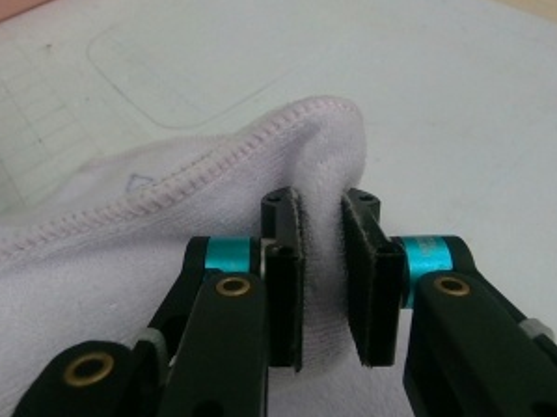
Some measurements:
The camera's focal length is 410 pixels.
The surface at 13,134 — depth, in meters? Leave out the unit.
0.238
I need to know which is nearer the camera, the surface at 334,395 or the surface at 200,263.
surface at 200,263
Please tell me the depth of the surface at 4,67 as seen from the camera. Give it in meters. Leave out the unit.
0.285
i need the depth for the surface at 246,295
Give it in meters. Leave out the unit.
0.069
Could you estimate how far the surface at 32,64 is from the camera, in meters? Leave out the unit.
0.285
How far is the surface at 390,233 from me, looking through this camera, in meters? Leave out the unit.
0.173
Can you measure the surface at 390,233 to the surface at 334,395, in meters? Leave out the unit.
0.070
